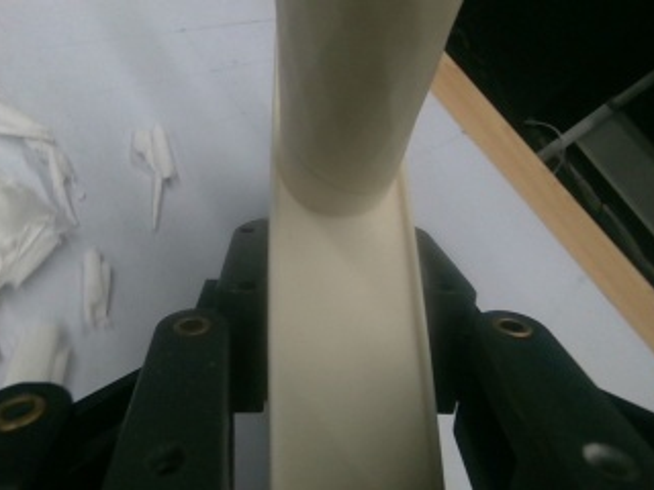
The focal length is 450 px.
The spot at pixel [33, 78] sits 175 millimetres from the camera.
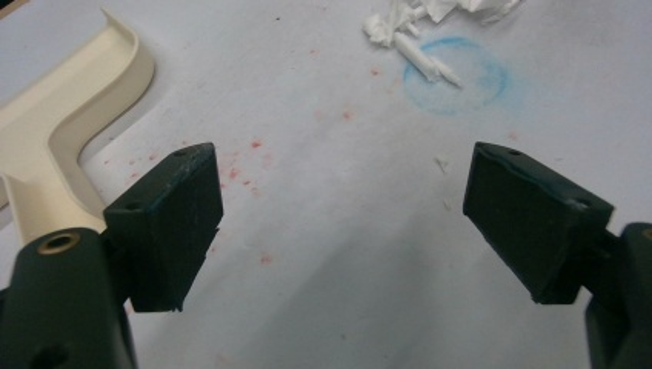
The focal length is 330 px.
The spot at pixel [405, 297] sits 114 millimetres from the camera.
